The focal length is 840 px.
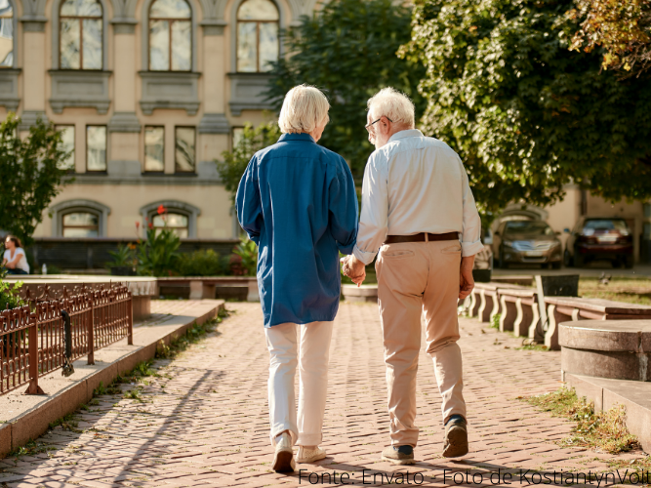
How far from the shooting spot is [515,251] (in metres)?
31.0

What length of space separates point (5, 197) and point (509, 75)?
13047mm

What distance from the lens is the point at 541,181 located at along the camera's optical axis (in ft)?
50.9

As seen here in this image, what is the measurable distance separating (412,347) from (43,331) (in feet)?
9.47

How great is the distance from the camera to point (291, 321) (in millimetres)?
4450

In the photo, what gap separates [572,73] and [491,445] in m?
10.9

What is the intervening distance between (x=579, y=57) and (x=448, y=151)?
1065 cm

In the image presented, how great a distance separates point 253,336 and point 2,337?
627cm

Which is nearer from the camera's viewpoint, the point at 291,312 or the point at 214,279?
the point at 291,312

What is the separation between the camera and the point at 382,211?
458 cm

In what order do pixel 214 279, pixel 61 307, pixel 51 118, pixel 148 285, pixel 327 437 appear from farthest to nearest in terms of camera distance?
pixel 51 118 > pixel 214 279 > pixel 148 285 > pixel 61 307 > pixel 327 437

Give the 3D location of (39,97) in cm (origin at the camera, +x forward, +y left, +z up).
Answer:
(3008, 1017, 522)

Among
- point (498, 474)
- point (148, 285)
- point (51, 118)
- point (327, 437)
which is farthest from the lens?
point (51, 118)

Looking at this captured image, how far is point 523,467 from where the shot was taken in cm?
440

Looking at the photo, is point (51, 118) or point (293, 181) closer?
point (293, 181)

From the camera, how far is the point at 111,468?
4480 millimetres

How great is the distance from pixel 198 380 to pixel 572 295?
5.11 m

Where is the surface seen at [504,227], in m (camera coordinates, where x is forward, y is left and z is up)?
(32.32, -6.84, 0.62)

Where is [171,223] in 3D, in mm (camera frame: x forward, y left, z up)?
(30579, 5579, 759)

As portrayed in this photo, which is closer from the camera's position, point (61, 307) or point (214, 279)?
point (61, 307)

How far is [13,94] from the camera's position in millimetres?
29985

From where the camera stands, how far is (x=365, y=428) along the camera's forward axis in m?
5.49

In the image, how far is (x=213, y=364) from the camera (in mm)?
8644
